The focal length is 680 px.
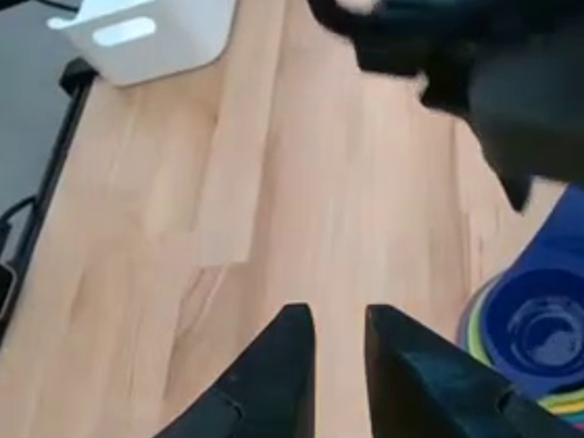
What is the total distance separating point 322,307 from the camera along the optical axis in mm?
406

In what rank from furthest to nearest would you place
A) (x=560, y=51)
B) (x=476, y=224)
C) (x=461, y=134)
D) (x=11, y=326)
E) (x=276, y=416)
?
(x=11, y=326) > (x=461, y=134) > (x=476, y=224) > (x=560, y=51) > (x=276, y=416)

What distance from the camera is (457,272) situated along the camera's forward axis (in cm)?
38.6

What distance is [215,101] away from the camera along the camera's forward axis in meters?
0.555

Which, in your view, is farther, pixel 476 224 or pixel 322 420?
pixel 476 224

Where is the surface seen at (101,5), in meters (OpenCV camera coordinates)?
(-0.178, -0.200, 0.627)

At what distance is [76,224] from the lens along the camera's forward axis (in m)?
0.534

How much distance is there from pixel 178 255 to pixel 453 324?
0.200 m

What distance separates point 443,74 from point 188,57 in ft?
1.241

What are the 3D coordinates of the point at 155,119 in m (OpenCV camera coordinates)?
(-0.115, -0.084, 0.571)

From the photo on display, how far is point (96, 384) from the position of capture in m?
0.437

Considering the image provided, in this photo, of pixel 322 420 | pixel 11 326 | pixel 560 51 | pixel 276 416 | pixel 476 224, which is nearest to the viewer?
pixel 276 416

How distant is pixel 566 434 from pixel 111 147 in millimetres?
544

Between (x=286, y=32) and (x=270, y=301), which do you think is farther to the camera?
(x=286, y=32)

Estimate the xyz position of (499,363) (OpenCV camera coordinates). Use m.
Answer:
(0.084, 0.058, 0.275)

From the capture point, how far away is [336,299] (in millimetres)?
406

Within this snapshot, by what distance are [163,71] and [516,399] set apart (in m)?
0.554

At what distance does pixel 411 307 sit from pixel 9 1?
66.7 centimetres

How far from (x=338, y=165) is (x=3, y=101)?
211.3 cm

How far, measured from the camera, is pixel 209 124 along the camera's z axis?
541 mm

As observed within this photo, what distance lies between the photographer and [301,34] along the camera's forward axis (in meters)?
0.561

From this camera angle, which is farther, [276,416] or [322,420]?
[322,420]

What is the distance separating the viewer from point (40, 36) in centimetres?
243.6
